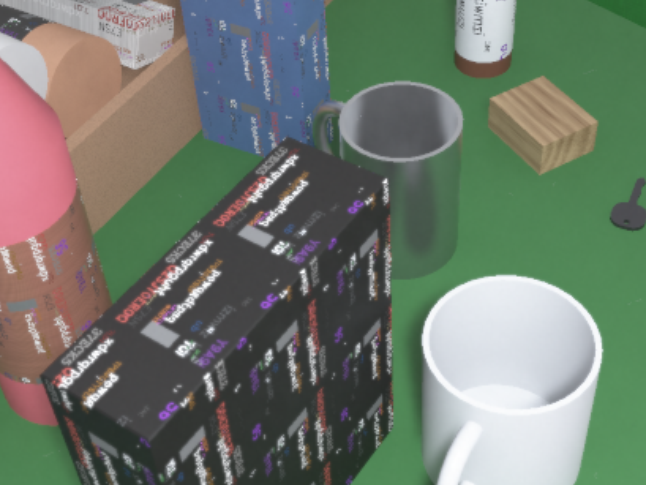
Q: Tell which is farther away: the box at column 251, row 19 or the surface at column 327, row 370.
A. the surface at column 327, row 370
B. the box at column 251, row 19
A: B. the box at column 251, row 19
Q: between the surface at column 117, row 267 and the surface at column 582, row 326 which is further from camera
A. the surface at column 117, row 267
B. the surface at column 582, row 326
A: A. the surface at column 117, row 267
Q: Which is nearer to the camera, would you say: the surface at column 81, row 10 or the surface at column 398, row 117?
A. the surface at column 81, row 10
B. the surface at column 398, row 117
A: B. the surface at column 398, row 117
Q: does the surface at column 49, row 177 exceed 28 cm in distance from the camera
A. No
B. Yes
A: B. Yes
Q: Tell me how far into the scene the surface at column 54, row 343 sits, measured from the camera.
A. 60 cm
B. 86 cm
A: A. 60 cm
